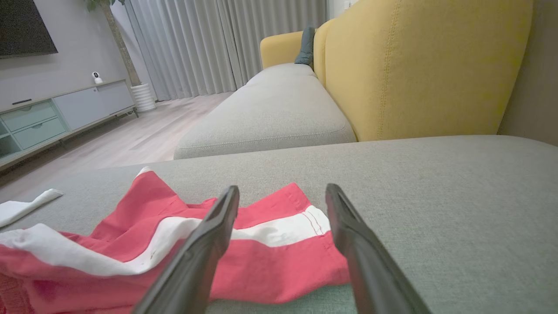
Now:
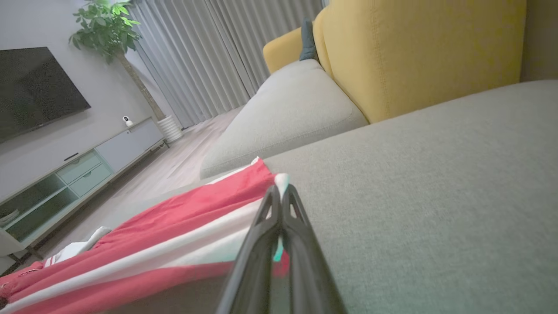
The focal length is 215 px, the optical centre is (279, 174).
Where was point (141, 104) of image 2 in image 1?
[115, 64]
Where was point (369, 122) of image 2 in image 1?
[357, 138]
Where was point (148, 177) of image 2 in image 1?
[108, 143]
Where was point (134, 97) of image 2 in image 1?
[110, 54]
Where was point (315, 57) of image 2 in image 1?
[310, 64]
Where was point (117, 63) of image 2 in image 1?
[100, 13]
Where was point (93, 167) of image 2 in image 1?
[45, 119]
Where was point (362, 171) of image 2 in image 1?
[363, 186]
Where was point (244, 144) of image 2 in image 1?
[231, 132]
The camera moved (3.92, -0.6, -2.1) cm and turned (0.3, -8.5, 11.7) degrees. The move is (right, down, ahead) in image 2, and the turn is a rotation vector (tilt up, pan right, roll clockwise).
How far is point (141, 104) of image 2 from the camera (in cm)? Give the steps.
In image 1: (115, 64)
Lens distortion: small
With the camera's turn undone = (115, 64) rotated by (-0.3, 8.5, -11.7) degrees = (145, 105)
Shift in x = 145 - 141 = 4 px, too small to triangulate
Depth by eye ~ 324.1 cm
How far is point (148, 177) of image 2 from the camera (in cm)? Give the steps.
In image 1: (108, 143)
Lens distortion: small
With the camera's turn undone = (108, 143) rotated by (-0.3, 8.5, -11.7) degrees = (153, 176)
Shift in x = 153 - 148 = 5 px, too small to triangulate
Depth by eye ~ 223.6 cm
